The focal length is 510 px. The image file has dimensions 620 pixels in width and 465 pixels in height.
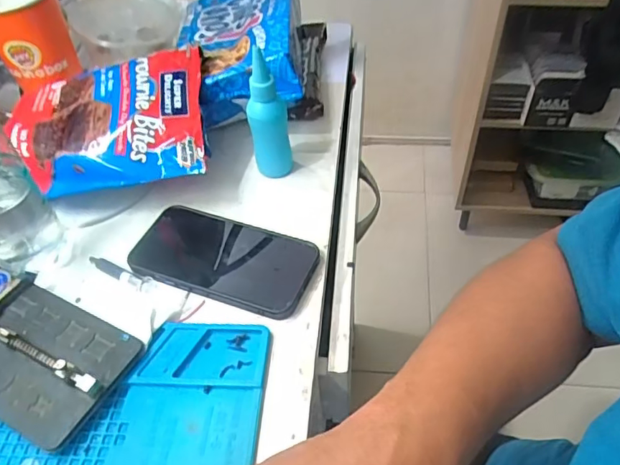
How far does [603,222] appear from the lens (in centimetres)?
32.1

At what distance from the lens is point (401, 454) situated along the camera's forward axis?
238 mm

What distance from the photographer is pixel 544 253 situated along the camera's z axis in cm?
35.4

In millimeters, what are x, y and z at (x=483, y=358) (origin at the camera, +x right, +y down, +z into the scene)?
(104, 76, 298)

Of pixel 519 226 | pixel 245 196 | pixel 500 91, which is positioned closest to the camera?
pixel 245 196

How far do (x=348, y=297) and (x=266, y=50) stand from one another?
0.246 metres

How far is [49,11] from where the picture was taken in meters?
0.552

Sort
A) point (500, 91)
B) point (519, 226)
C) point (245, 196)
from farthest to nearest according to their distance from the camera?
1. point (519, 226)
2. point (500, 91)
3. point (245, 196)

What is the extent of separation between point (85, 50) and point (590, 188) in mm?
1120

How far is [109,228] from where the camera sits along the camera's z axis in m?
0.462

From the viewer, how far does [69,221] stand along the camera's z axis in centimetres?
48.6

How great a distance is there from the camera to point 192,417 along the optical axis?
0.339 metres

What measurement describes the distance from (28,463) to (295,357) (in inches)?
7.28

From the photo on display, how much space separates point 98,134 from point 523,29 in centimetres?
97.1

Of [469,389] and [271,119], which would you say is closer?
[469,389]

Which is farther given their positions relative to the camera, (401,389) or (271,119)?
(271,119)

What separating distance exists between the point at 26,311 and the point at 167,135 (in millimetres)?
192

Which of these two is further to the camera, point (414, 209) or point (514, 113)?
point (414, 209)

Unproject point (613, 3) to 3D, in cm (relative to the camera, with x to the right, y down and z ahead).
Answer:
(52.8, -39.4, 89.0)

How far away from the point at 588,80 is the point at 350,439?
3.107 ft

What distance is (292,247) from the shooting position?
16.77 inches

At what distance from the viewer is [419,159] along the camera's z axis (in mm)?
1703

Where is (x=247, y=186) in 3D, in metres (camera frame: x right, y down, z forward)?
(-0.060, -0.044, 0.503)
